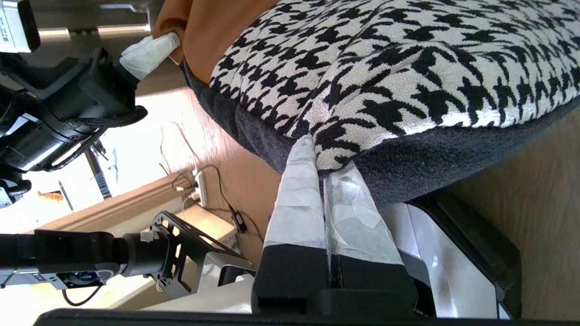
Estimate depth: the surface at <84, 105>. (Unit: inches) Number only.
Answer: 11.1
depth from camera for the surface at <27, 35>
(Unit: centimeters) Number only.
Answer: 25.4
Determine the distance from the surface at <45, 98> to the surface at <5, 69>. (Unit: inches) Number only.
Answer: 1.4
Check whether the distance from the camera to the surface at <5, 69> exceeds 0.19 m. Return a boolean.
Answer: True
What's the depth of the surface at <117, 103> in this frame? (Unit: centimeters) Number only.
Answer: 27.9
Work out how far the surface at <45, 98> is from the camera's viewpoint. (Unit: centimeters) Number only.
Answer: 28.2
